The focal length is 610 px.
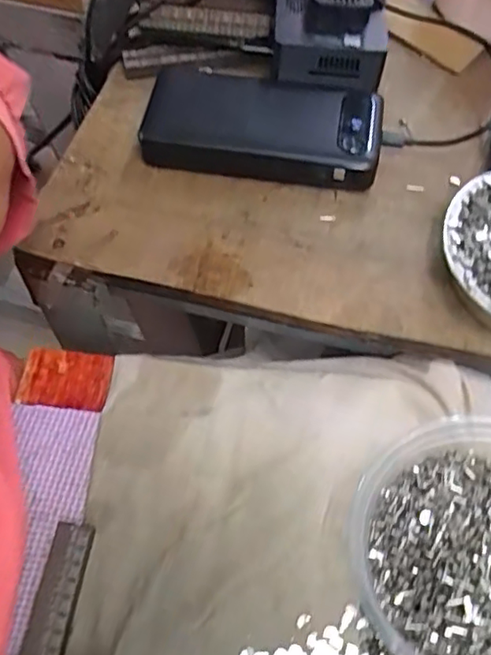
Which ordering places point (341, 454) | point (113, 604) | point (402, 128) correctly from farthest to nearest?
point (402, 128), point (341, 454), point (113, 604)

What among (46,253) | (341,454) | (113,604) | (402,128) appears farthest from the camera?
(402,128)

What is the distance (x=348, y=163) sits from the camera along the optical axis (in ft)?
1.276

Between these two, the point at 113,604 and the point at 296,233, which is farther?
the point at 296,233

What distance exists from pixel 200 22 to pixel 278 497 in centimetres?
36.4

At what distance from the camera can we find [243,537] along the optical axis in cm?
31.4

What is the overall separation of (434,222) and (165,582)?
268 millimetres

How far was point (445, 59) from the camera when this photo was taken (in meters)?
0.463

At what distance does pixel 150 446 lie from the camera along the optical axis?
341 mm

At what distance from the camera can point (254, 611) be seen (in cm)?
29.6

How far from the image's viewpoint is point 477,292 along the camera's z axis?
33.2cm

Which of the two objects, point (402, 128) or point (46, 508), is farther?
point (402, 128)

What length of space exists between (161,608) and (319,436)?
126 millimetres

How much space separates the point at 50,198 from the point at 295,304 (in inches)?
6.91

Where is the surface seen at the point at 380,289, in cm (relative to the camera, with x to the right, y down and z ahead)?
(8.1, -2.2, 36.7)

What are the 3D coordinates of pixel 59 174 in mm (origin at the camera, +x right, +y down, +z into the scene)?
(-123, -99, 415)

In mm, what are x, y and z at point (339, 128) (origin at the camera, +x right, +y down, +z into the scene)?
(61, -127, 400)

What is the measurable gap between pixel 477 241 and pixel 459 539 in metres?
0.169

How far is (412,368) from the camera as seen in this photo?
0.374 meters

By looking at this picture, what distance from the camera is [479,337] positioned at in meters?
0.351

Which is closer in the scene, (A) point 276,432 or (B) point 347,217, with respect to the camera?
(A) point 276,432

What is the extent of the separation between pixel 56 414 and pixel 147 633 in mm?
133

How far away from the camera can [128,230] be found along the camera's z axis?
391mm
